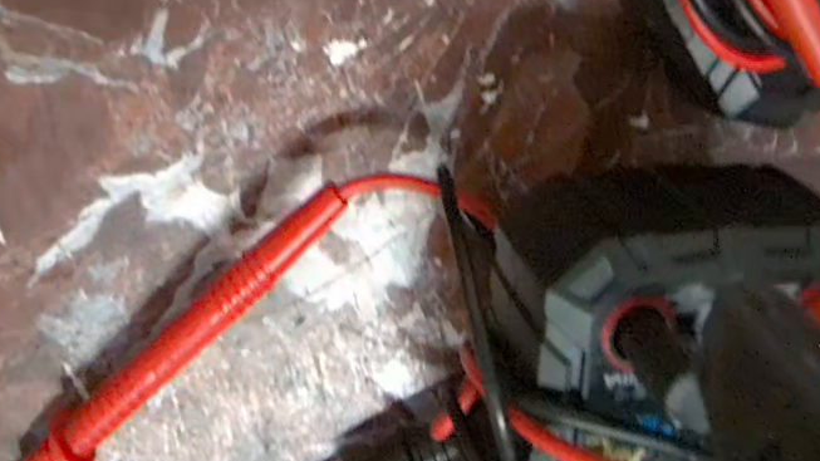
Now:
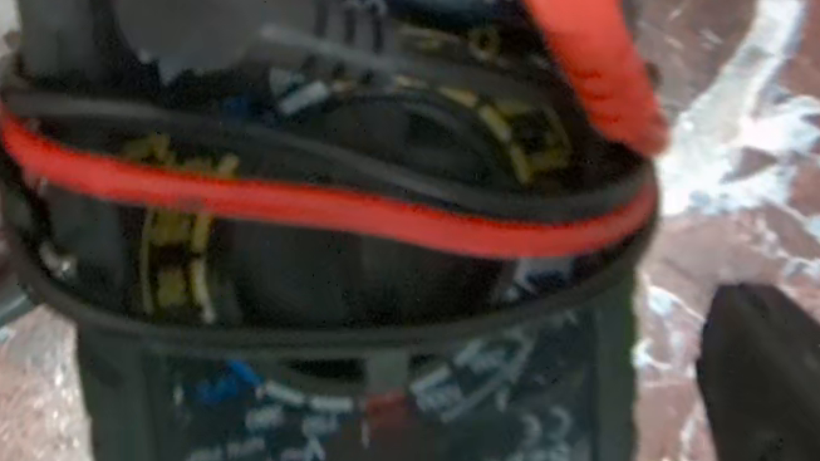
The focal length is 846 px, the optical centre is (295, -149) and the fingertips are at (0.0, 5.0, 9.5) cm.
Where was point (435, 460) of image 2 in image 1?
out of view
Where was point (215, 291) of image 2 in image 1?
out of view
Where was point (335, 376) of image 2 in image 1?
out of view
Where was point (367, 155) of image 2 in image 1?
[708, 457]
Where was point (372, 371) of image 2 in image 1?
out of view
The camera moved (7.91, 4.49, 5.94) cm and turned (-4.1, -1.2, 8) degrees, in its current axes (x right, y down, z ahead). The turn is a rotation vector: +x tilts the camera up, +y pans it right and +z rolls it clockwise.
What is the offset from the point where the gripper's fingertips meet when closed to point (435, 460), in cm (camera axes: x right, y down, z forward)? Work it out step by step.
In image 1: out of view, so can't triangulate
Estimated depth ~ 9.7 cm
Right of the camera ~ 1.6 cm
Down from the camera ~ 6.6 cm
Offset = (right, down, depth) - fingertips = (1.6, 6.6, 9.7) - (0.0, 5.0, 9.5) = (1.6, 1.6, 0.2) cm
Between the fingers? maybe
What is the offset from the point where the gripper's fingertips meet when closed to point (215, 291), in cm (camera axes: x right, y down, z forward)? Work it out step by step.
In image 1: out of view, so can't triangulate
Estimated depth ~ 8.8 cm
Right of the camera ~ -0.8 cm
Down from the camera ~ 4.3 cm
Offset = (right, down, depth) - fingertips = (-0.8, 4.3, 8.8) - (0.0, 5.0, 9.5) = (-0.8, -0.7, -0.7) cm
Between the fingers? yes
